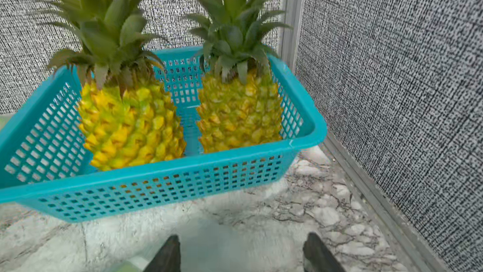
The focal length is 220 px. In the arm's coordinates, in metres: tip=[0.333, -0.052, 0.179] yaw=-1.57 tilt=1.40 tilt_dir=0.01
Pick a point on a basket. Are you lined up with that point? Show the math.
Basket: at (155, 192)
Going straight down, the gripper lands: below the picture
Error right in the picture ≈ -0.106 m
Error up in the picture ≈ 0.114 m
Picture right, in the arm's axes = (cos(yaw), sin(yaw)) = (cos(-1.57), sin(-1.57)) = (0.001, -1.000)
Picture up, in the arm's axes = (-sin(yaw), cos(yaw)) = (1.000, 0.001)
Move = error right × picture right + error up × picture up = -0.106 × (0.001, -1.000) + 0.114 × (1.000, 0.001) = (0.114, 0.106) m
Goal = tip + move = (0.333, -0.052) + (0.114, 0.106) = (0.447, 0.054) m
Distance to move = √(0.114² + 0.106²) = 0.156 m
Lined up (within 0.02 m)? 0.156 ≥ 0.02, so no
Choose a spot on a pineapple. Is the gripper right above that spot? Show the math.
Pineapple: at (132, 129)
Going straight down, the gripper lands: below the picture
Error right in the picture ≈ -0.119 m
Error up in the picture ≈ 0.134 m
Picture right, in the arm's axes = (cos(yaw), sin(yaw)) = (cos(-1.57), sin(-1.57)) = (0.001, -1.000)
Picture up, in the arm's axes = (-sin(yaw), cos(yaw)) = (1.000, 0.001)
Move = error right × picture right + error up × picture up = -0.119 × (0.001, -1.000) + 0.134 × (1.000, 0.001) = (0.134, 0.119) m
Goal = tip + move = (0.333, -0.052) + (0.134, 0.119) = (0.467, 0.067) m
Distance to move = √(0.134² + 0.119²) = 0.179 m
Lined up (within 0.02 m)? 0.179 ≥ 0.02, so no
